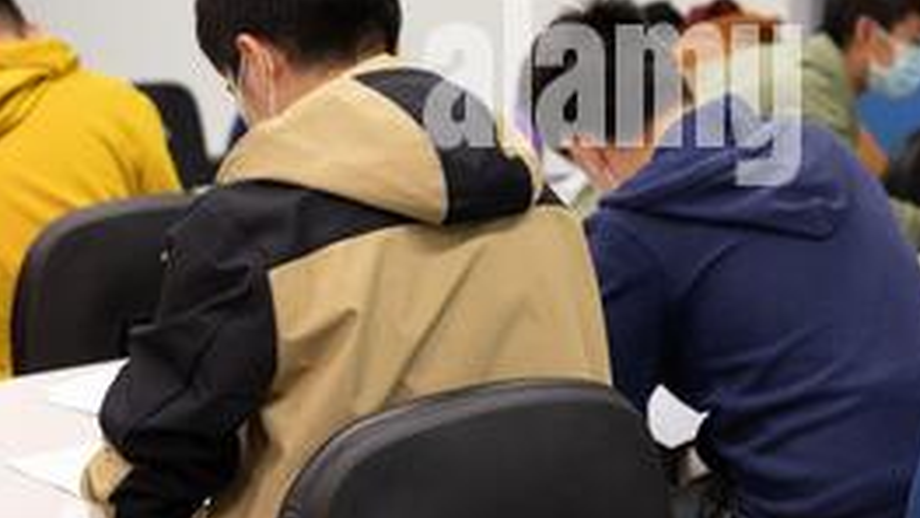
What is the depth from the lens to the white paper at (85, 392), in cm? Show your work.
Edge pixels: (50, 401), (123, 362)
Real size parallel to the image plane ≈ 11.4 cm
Size in the image = √((123 − 50)² + (401 − 362)²) = 83 px
Focal length ≈ 2090 px
Depth = focal length × real size ÷ size in the image = 2090 × 11.4 ÷ 83 = 287.1 cm
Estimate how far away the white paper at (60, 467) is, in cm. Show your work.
Edge pixels: (12, 462), (89, 462)
Real size parallel to the image plane ≈ 9.2 cm
Size in the image = 89 − 12 = 77 px
Depth = focal length × real size ÷ size in the image = 2090 × 9.2 ÷ 77 = 249.7 cm
